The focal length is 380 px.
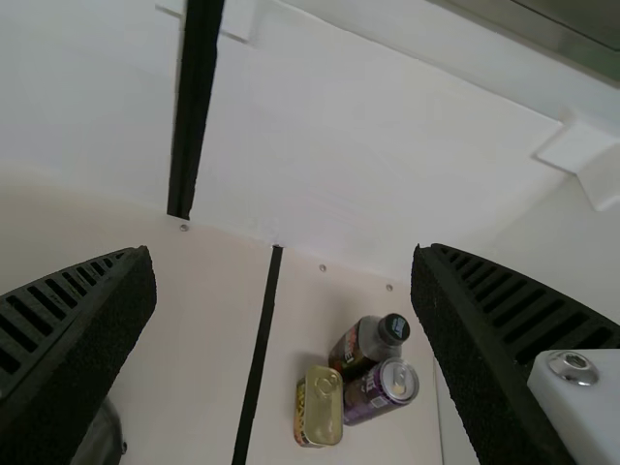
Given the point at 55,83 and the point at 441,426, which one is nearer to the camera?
the point at 55,83

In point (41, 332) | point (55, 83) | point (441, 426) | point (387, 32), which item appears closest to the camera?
point (41, 332)

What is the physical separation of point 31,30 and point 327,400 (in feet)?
1.92

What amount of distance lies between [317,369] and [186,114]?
1.293 ft

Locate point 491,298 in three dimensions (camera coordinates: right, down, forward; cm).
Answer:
(4.1, 1.5, 8.6)

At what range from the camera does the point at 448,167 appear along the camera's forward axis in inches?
20.80

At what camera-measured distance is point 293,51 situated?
421mm

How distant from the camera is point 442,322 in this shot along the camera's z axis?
0.09 m

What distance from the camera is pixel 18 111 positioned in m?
0.52

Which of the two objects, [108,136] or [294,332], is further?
[294,332]

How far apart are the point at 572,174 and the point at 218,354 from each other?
1.822ft

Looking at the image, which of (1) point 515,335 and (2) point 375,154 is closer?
(1) point 515,335

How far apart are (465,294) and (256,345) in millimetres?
533

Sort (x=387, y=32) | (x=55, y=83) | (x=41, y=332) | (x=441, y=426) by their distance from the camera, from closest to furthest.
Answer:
(x=41, y=332) → (x=387, y=32) → (x=55, y=83) → (x=441, y=426)

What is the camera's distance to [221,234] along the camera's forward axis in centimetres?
67.5

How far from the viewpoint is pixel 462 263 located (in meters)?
0.10

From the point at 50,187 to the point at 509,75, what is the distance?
0.68 meters

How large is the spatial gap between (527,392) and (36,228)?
2.223 feet

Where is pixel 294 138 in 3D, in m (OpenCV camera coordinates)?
(-0.021, -0.126, 0.512)

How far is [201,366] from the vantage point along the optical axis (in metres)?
0.54

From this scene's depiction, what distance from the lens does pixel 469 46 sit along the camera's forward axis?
1.338 feet

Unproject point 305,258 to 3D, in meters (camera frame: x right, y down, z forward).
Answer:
(-0.010, 0.049, 0.709)

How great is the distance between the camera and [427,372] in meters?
0.66
